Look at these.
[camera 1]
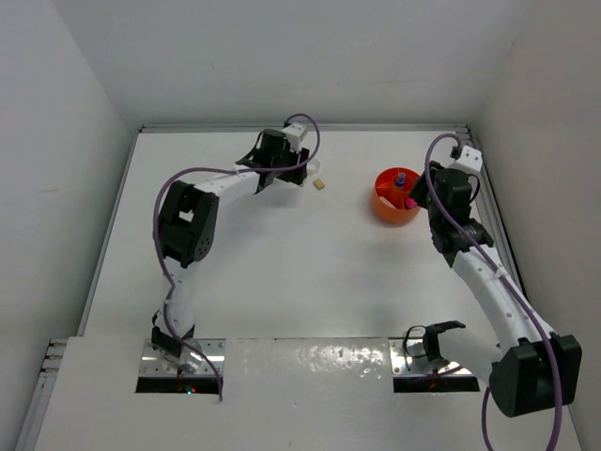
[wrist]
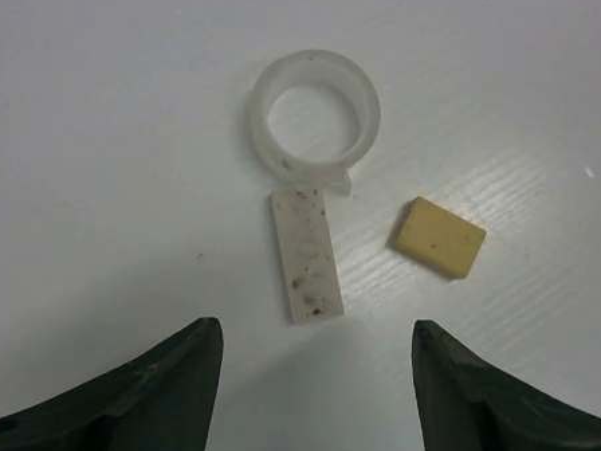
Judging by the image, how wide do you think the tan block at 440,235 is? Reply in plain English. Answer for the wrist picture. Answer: For the tan block at 440,235, the width is 3.4 centimeters.
